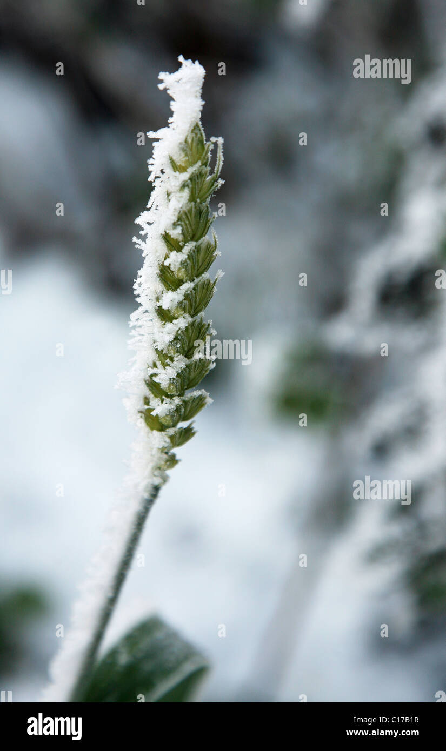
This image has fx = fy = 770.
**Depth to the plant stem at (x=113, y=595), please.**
approx. 15.1 cm

